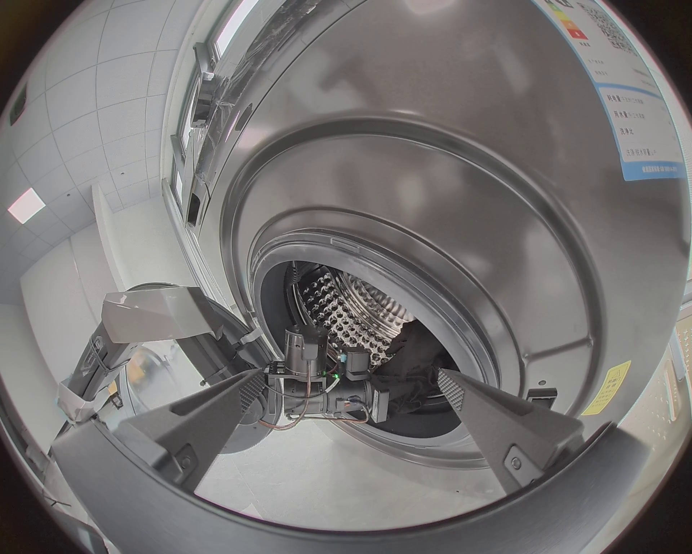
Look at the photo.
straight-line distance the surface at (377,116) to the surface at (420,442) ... 327 millimetres
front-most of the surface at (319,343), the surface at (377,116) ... the surface at (377,116)
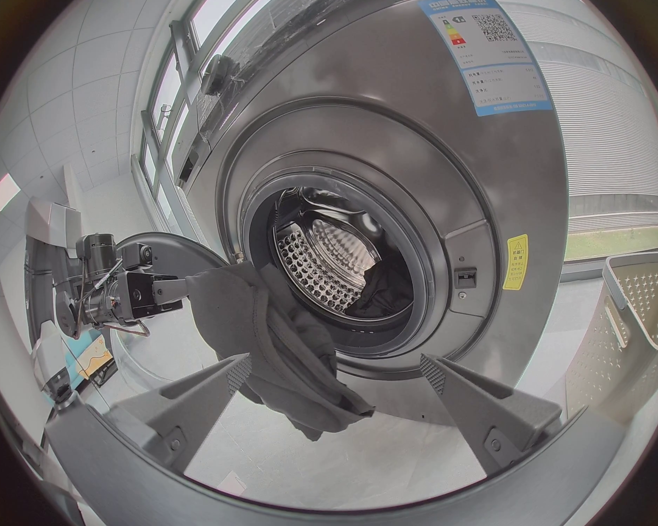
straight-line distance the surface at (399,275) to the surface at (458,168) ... 294 millimetres
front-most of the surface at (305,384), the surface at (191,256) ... the surface at (305,384)
